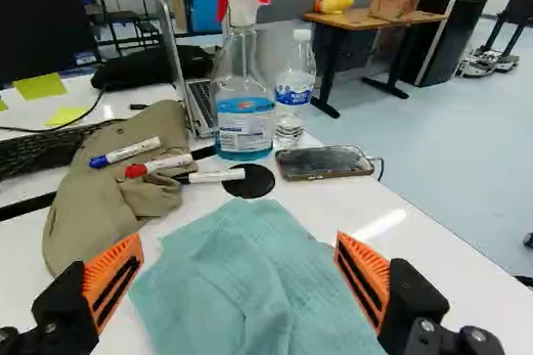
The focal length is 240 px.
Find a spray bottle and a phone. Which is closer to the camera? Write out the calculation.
Spray bottle: pixel (242, 103), depth ≈ 38.2 cm
Phone: pixel (334, 161), depth ≈ 43.3 cm
Depths: 38.2 < 43.3
Closer to the camera: spray bottle
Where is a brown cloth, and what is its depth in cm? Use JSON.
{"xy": [99, 207], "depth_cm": 34.2}
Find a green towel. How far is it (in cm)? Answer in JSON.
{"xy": [259, 329], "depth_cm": 21.4}
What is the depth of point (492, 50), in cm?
308.7
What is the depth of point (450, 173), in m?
1.636
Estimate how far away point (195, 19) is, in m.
4.022
